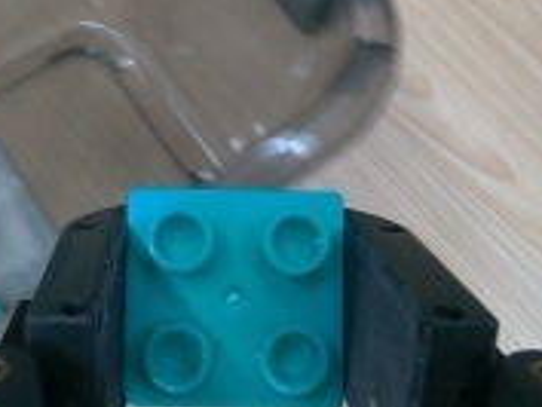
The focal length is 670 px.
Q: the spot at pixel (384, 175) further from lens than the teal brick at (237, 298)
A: yep
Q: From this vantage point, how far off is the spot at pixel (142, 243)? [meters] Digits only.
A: 0.102
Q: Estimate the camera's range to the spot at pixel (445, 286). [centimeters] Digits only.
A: 8.4
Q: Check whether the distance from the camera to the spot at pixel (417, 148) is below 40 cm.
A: yep
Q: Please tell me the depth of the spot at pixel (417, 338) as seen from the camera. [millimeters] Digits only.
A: 78
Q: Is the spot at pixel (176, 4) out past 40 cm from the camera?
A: nope
